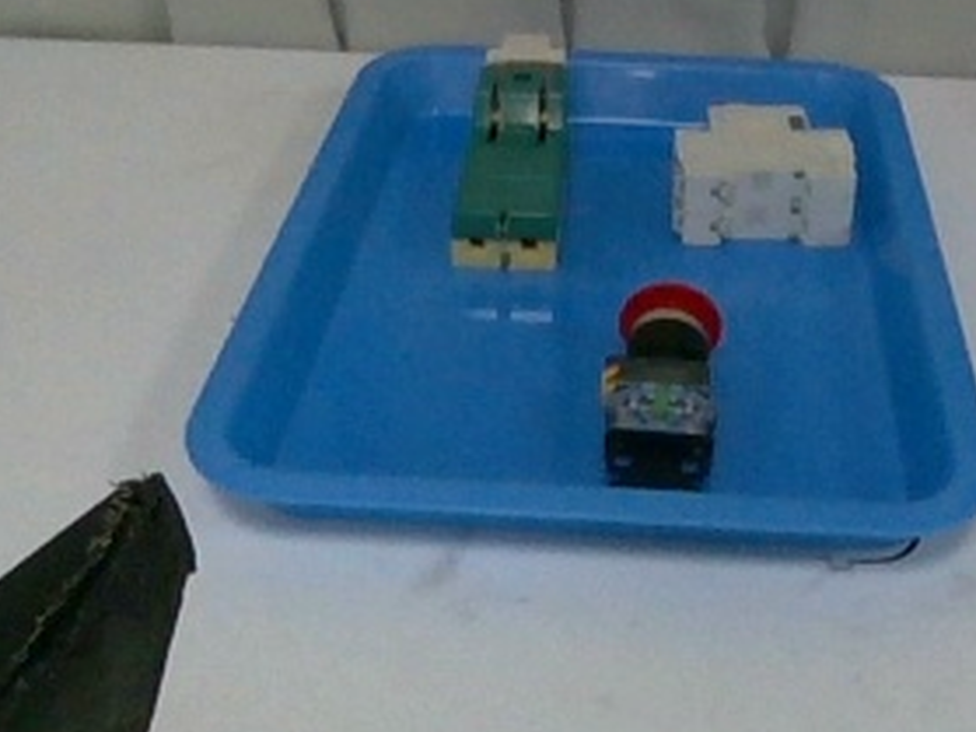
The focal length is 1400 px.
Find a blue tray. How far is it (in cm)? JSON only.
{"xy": [393, 383], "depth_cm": 52.6}
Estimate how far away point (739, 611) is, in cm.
43.4
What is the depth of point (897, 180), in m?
0.611
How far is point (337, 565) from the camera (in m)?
0.446
